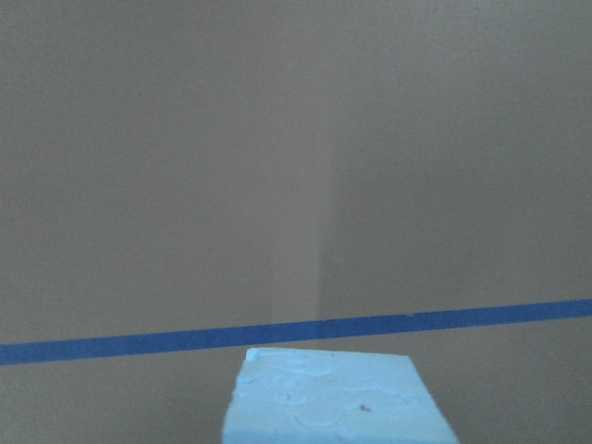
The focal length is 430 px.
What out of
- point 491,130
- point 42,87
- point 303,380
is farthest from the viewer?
point 491,130

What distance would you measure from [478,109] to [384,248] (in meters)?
0.093

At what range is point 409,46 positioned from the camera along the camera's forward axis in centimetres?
23.0

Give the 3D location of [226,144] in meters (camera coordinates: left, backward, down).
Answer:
(0.036, -0.221, -0.041)

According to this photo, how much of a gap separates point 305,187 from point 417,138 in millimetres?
67

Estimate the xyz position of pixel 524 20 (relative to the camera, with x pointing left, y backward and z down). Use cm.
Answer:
(-12.7, -23.8, -11.3)

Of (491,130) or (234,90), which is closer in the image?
(234,90)

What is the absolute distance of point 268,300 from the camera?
23.0 cm

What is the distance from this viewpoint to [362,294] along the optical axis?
23.7cm

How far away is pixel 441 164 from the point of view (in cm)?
23.7

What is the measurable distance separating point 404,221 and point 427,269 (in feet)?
0.100

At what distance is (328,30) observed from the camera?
223mm

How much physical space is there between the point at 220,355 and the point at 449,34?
0.695ft

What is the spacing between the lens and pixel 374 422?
0.117 m

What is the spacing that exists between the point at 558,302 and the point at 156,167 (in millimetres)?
241

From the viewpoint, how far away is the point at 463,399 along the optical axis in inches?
9.83

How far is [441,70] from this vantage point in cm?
23.3

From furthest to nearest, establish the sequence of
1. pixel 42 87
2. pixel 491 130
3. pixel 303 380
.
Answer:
pixel 491 130, pixel 42 87, pixel 303 380

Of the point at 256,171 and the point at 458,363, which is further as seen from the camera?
the point at 458,363

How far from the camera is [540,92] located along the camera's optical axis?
9.53 inches

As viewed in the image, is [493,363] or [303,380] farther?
[493,363]

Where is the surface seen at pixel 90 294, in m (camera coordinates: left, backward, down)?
(0.104, -0.217, 0.036)

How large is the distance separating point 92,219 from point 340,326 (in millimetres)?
141
